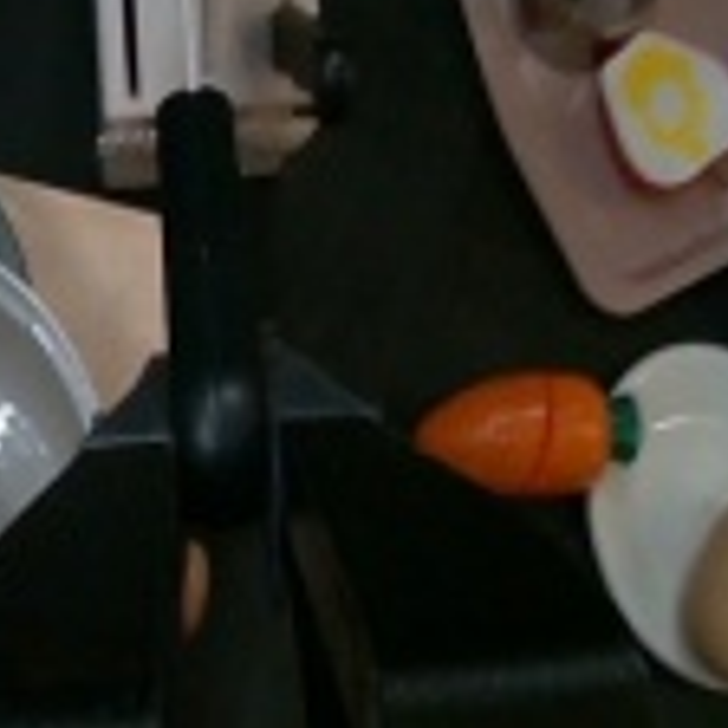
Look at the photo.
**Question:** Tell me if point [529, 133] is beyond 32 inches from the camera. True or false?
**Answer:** false

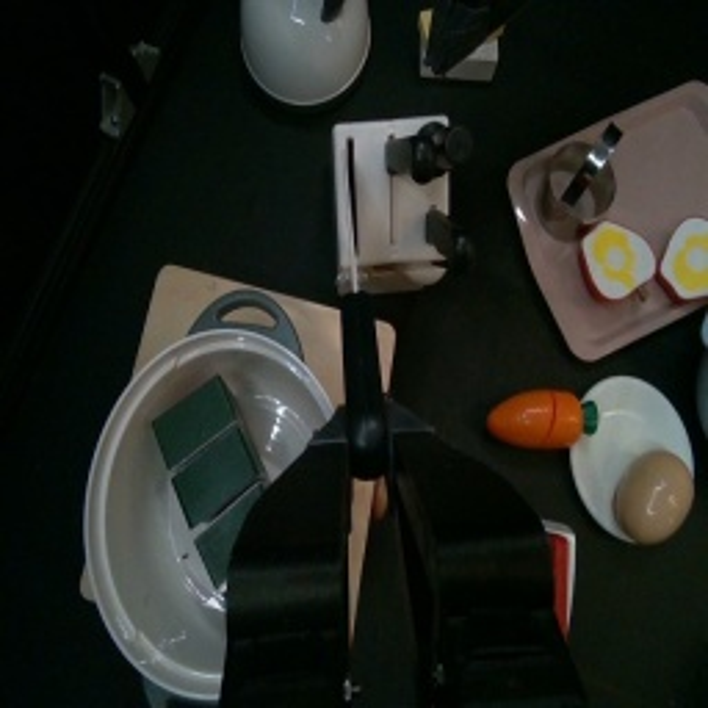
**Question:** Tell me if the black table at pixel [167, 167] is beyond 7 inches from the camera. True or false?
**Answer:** true

